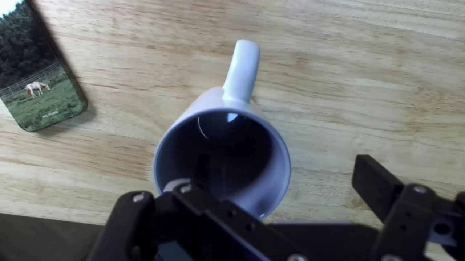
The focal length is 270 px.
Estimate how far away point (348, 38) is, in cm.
25.9
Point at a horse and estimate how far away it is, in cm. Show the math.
Location: (36, 85)
Edges: (27, 92), (47, 84)
Span in the image = √((47 − 27)² + (92 − 84)²) = 22 px
Physical span ≈ 2.2 cm
Distance = focal length × physical span ÷ span in the image = 270 × 2.2 ÷ 22 = 27.0 cm
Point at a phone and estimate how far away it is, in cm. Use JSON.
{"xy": [44, 100], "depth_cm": 26.5}
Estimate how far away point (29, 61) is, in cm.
25.3
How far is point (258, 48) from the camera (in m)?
0.173
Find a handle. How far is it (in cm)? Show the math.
Location: (239, 82)
Edges: (229, 68), (256, 75)
Span in the image = √((256 − 229)² + (75 − 68)²) = 28 px
Physical span ≈ 1.8 cm
Distance = focal length × physical span ÷ span in the image = 270 × 1.8 ÷ 28 = 17.4 cm
